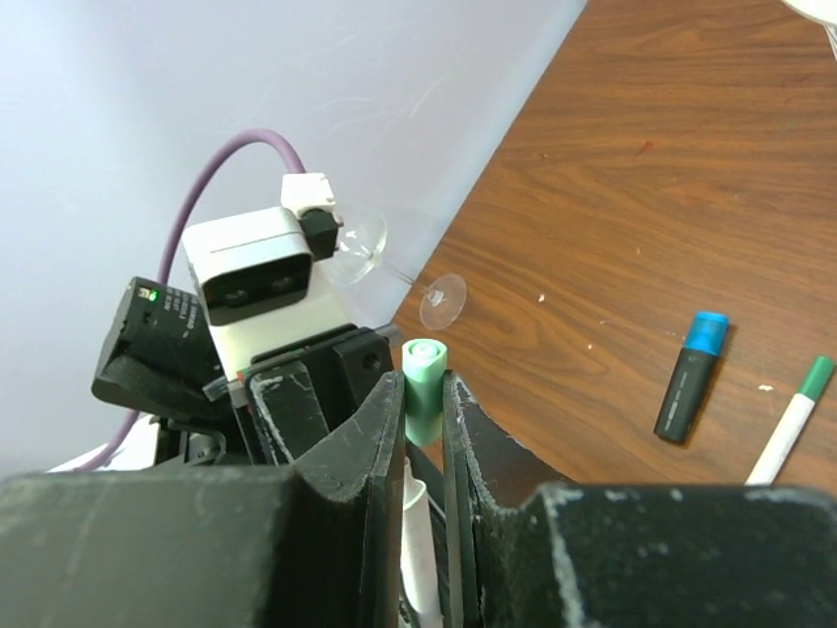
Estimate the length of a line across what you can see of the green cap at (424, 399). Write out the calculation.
True size ≈ 3.1 cm
Opposite edges: (424, 339), (424, 445)
Size in pixels = 445 - 339 = 106 px
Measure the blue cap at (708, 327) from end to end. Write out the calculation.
True size ≈ 3.2 cm
Opposite edges: (701, 351), (713, 312)
Size in pixels = sqrt((713 - 701)^2 + (351 - 312)^2) = 41 px
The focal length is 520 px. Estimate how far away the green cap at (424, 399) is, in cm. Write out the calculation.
Distance from the camera = focal length * true size / size in pixels = 520 * 3.1 / 106 = 15.2 cm
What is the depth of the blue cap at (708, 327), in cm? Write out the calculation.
Distance from the camera = focal length * true size / size in pixels = 520 * 3.2 / 41 = 40.6 cm
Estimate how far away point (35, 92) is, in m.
0.486
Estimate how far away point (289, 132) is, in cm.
61.3
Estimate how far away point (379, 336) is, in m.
0.222
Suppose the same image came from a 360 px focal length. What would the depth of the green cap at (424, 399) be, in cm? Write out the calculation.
Distance from the camera = focal length * true size / size in pixels = 360 * 3.1 / 106 = 10.5 cm
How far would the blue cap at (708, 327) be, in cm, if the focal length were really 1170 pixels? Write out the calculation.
Distance from the camera = focal length * true size / size in pixels = 1170 * 3.2 / 41 = 91.3 cm
